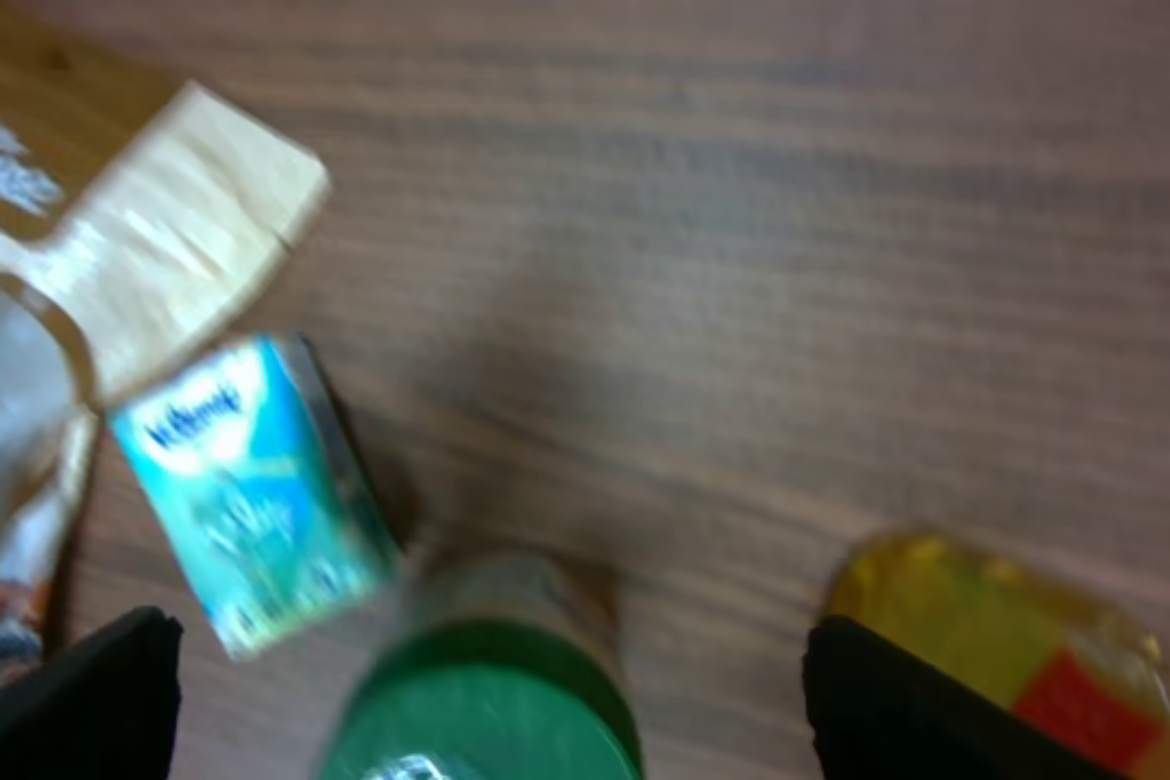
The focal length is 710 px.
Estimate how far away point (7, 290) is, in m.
0.174
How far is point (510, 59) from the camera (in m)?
0.206
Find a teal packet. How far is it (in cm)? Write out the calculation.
Pixel: (234, 443)
Edge pixels: (197, 364), (322, 615)
Size in the image = √((322 - 197)² + (615 - 364)²) = 280 px
Physical size ≈ 7.5 cm
Depth = focal length · physical size / size in the image = 710 · 7.5 / 280 = 19.0 cm
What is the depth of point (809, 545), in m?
0.208
